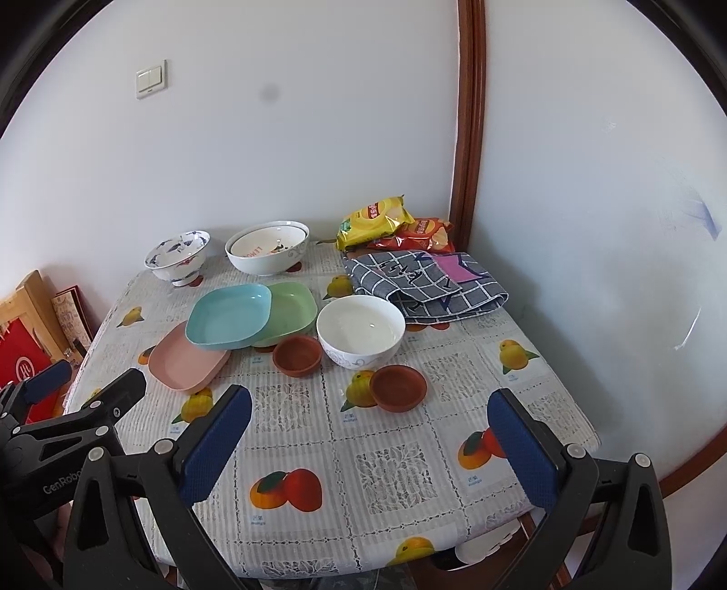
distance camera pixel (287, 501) Pixel (287, 501) sits about 9.7 in away.
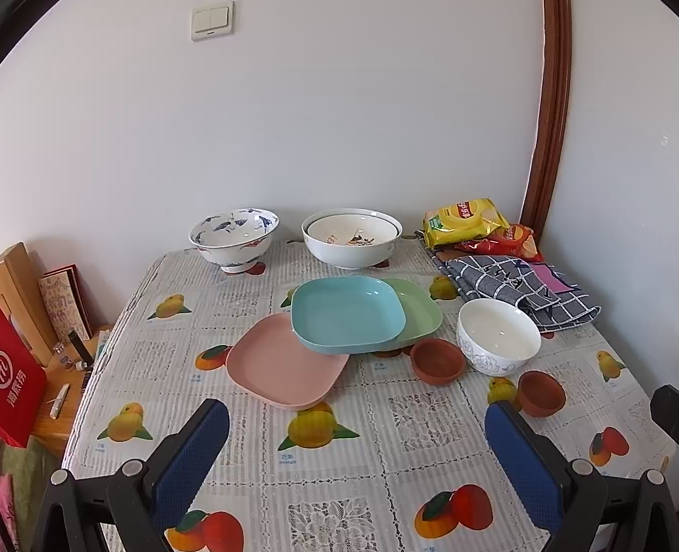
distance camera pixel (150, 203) Pixel (150, 203) sits about 24.2 in away.
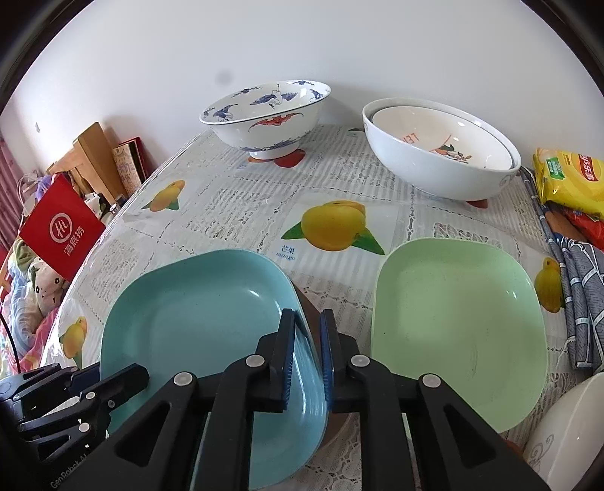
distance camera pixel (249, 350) Pixel (249, 350) sits about 5.2 in away.
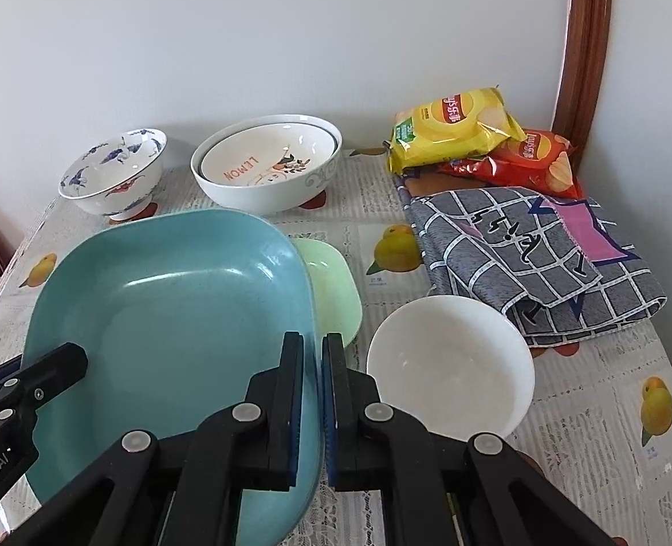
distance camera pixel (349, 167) Pixel (349, 167) sits about 19.7 in away.
